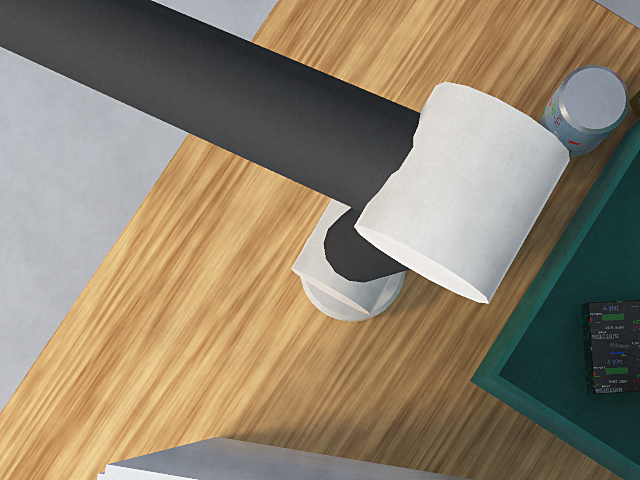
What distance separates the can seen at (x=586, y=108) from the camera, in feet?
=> Roughly 4.2 ft.
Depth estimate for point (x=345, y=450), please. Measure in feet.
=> Roughly 4.5 ft.
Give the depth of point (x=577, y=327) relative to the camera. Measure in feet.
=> Roughly 4.5 ft.
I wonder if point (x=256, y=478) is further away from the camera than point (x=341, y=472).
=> No.
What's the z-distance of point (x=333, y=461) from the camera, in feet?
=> Roughly 4.0 ft.
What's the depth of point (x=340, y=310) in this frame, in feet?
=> Roughly 4.4 ft.
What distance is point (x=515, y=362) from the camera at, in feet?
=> Roughly 4.5 ft.
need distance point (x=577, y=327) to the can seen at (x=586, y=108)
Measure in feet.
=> Roughly 0.7 ft.
